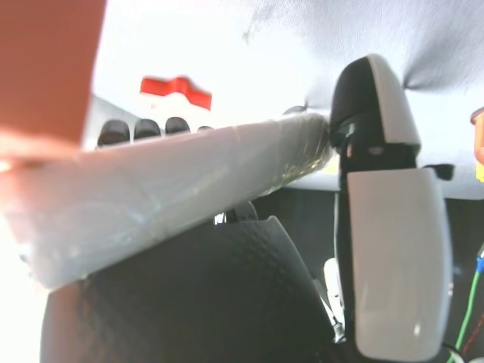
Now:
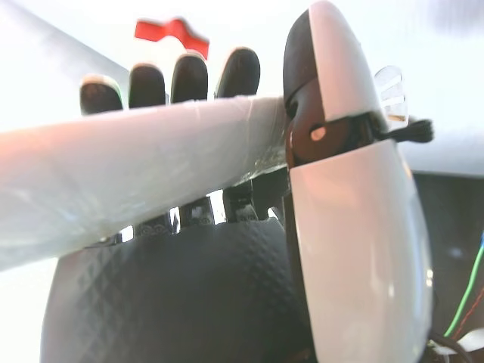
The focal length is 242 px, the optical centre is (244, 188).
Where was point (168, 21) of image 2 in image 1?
[173, 78]
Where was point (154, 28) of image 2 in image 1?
[160, 84]
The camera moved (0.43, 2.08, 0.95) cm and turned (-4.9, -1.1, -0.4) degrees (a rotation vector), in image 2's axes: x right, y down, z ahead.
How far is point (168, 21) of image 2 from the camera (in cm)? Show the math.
Same point in image 1: (173, 78)
Lens distortion: too large to triangulate
Estimated depth ~ 18.1 cm
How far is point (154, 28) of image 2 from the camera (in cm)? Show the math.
Same point in image 1: (160, 84)
Lens distortion: too large to triangulate
Estimated depth ~ 18.4 cm
